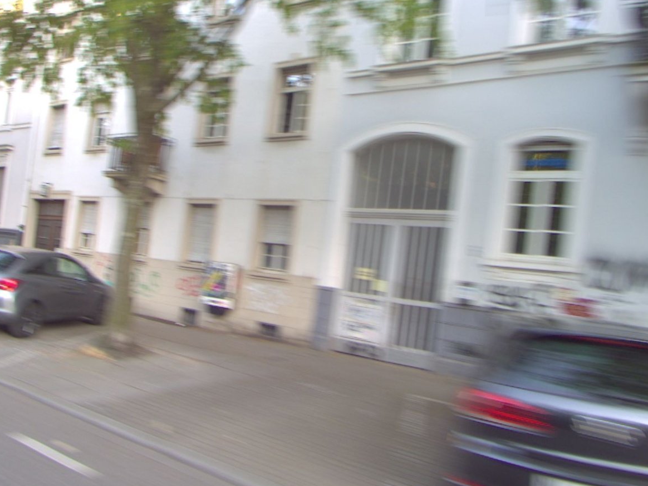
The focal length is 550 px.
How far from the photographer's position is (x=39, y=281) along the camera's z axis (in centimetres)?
918

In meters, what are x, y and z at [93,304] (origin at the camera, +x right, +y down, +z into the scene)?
(-4.72, 1.20, 10.89)

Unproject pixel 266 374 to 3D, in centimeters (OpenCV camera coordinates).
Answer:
(-89, 196, 832)

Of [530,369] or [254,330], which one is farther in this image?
[254,330]

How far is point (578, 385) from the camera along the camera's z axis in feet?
11.1

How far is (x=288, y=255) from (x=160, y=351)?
4.69 m

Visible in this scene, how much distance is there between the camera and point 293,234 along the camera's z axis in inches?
485

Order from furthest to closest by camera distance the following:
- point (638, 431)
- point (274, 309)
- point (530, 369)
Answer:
point (274, 309) > point (530, 369) > point (638, 431)

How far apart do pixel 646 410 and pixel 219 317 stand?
11.0 meters

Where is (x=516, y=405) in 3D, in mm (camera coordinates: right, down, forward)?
(1208, 986, 3468)

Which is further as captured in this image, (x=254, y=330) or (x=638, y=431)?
(x=254, y=330)

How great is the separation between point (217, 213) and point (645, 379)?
11.4 meters

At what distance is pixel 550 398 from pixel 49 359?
663 cm

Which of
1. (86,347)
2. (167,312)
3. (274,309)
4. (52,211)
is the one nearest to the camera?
(86,347)

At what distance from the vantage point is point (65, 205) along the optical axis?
59.2 ft

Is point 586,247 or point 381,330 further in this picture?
point 381,330

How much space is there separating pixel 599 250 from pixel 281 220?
6.55 metres

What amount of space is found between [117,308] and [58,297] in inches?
86.8

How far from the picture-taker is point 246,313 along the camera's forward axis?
12796mm

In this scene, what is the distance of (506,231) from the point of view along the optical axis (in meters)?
10.0

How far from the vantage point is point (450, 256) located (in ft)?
34.2

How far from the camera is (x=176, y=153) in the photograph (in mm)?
14872

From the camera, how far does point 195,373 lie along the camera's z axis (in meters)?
7.72
